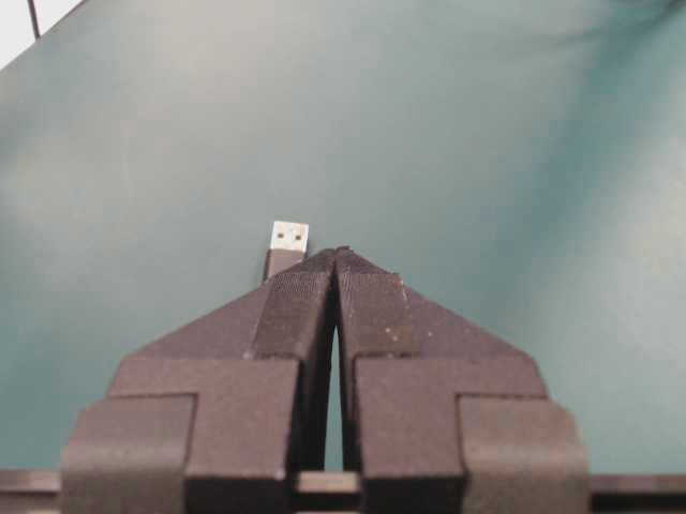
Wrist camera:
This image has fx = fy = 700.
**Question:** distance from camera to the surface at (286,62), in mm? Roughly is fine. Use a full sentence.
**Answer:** Relative to the camera, the surface at (286,62) sits at a depth of 292 mm.

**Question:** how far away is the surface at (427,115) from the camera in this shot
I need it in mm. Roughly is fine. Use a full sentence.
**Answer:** The z-distance from the camera to the surface at (427,115) is 281 mm.

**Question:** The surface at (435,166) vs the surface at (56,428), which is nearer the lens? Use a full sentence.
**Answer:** Of the two, the surface at (435,166) and the surface at (56,428), the one nearest the camera is the surface at (56,428).

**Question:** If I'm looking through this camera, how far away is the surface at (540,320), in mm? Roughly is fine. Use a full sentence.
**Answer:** The surface at (540,320) sits 231 mm from the camera.

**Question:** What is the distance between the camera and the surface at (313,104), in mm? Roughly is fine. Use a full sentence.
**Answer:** Looking through the camera, the surface at (313,104) is about 279 mm away.

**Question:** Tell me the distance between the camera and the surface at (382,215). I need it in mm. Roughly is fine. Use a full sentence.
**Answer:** The z-distance from the camera to the surface at (382,215) is 250 mm.

